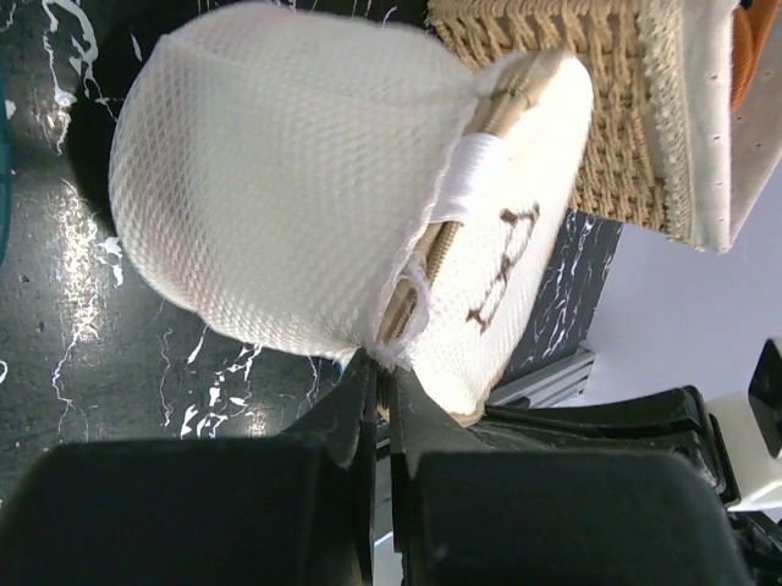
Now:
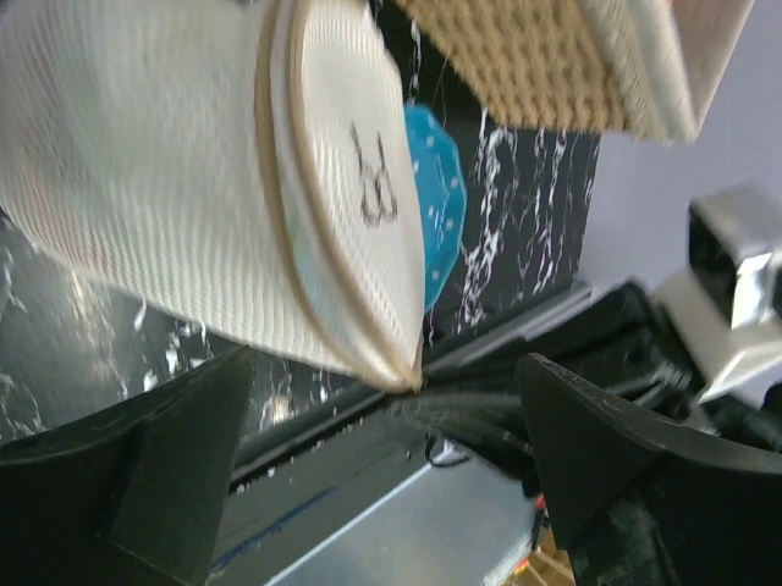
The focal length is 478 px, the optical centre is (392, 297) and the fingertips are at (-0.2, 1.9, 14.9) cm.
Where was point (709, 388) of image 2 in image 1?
[739, 503]
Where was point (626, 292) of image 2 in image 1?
[684, 394]
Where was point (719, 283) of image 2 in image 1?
[773, 416]
